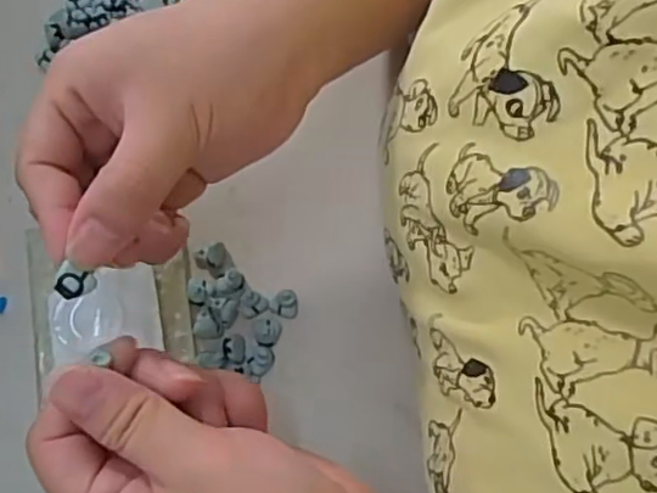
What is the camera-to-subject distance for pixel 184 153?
0.23 m

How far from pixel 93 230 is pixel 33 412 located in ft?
0.41

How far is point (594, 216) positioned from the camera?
0.665 ft

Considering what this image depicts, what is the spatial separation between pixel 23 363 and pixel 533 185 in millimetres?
222

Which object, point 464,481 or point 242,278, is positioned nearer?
point 464,481

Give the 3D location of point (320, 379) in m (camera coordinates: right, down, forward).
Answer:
(-0.004, 0.057, 0.318)

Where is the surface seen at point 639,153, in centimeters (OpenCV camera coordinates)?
(8.0, -2.4, 20.1)

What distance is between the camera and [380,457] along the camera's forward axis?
30.3 cm

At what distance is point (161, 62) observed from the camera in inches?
9.23

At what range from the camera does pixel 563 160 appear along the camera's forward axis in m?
0.22

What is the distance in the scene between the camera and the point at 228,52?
237 mm

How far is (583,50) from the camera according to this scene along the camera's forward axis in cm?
21.1

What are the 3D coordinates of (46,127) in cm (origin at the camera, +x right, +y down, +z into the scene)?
(-9.2, -3.9, 23.4)

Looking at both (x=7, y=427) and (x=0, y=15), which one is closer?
(x=7, y=427)

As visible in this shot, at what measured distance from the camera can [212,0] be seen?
249mm

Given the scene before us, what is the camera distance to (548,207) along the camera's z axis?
21.4 cm

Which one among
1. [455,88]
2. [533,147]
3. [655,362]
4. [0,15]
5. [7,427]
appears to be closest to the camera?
[655,362]

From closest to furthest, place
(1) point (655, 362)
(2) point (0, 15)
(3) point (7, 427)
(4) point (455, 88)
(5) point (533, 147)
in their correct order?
(1) point (655, 362) < (5) point (533, 147) < (4) point (455, 88) < (3) point (7, 427) < (2) point (0, 15)

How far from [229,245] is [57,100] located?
0.12m

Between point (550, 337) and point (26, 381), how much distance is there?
215 mm

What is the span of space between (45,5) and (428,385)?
27.0cm

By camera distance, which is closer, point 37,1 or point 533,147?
point 533,147
